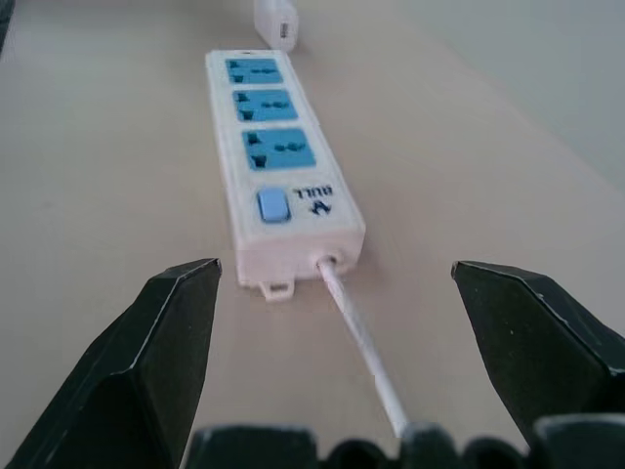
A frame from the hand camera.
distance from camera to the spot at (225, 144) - 199 mm
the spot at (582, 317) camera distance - 65 mm
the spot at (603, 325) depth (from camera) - 63 mm
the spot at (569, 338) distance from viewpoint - 62 mm
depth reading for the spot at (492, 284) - 83 mm
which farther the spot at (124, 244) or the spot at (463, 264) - the spot at (124, 244)
